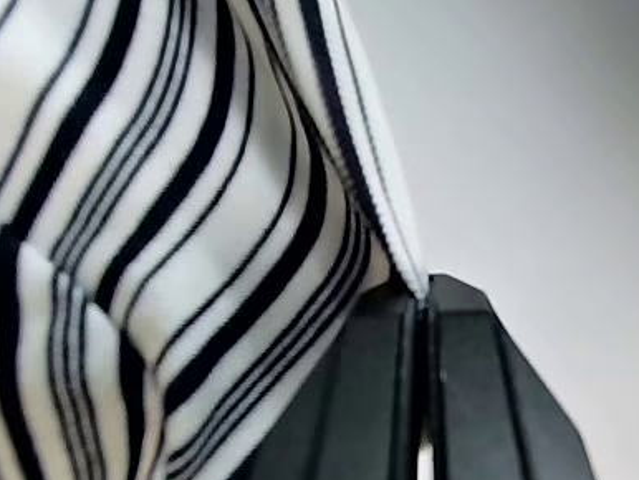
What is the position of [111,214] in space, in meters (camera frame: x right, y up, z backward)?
(-0.051, 0.006, -0.132)

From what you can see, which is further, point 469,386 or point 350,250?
point 350,250

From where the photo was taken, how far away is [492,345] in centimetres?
6.0

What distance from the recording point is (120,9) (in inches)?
5.01

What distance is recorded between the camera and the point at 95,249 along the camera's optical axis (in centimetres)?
13.5

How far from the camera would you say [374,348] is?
0.066 m

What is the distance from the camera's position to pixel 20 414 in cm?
14.8

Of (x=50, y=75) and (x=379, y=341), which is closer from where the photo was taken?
(x=379, y=341)

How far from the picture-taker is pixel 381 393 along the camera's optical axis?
0.197 ft

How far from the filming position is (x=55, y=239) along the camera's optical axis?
5.44 inches

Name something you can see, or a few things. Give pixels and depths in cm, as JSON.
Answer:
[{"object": "T-shirt", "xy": [68, 191], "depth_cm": 13.5}]

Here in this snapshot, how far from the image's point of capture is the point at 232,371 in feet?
0.371

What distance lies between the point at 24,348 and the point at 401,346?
119 millimetres

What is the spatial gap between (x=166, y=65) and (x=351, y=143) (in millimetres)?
68

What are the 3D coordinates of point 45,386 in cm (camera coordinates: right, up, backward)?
(-7.2, -3.9, -14.3)

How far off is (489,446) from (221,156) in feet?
0.281

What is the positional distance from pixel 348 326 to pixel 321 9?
0.159ft

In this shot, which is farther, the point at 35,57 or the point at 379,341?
the point at 35,57
